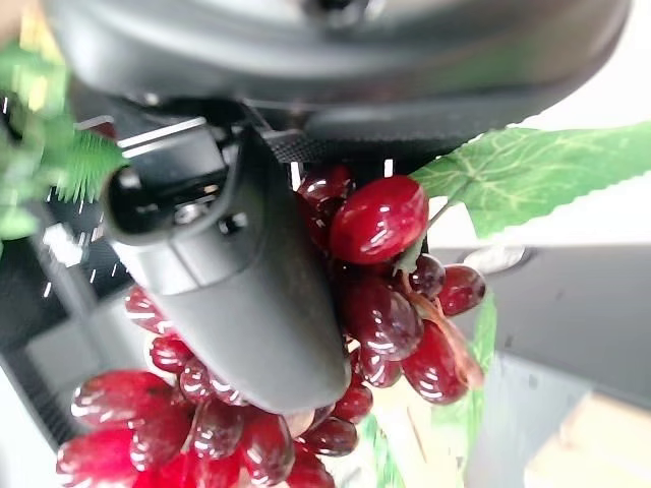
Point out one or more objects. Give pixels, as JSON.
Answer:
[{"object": "red grapes", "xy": [378, 255]}]

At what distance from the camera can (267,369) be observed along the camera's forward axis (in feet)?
0.237

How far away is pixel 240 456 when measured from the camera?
0.097m

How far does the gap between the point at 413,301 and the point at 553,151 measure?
0.071 metres

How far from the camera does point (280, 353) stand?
0.071 metres

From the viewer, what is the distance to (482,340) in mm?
174

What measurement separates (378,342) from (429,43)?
0.069m

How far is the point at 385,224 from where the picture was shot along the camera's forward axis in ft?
0.285

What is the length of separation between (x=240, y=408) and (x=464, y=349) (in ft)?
0.260

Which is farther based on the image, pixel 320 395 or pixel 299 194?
pixel 299 194

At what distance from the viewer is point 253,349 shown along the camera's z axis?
6.8 centimetres

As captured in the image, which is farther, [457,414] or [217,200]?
[457,414]

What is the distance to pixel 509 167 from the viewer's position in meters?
0.110

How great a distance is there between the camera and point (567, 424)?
0.344 metres

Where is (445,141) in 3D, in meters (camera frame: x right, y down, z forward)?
(0.030, -0.028, 0.077)

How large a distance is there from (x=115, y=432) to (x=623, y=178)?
176 mm

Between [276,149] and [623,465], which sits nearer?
[276,149]

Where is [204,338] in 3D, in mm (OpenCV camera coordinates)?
(-25, 18, 64)
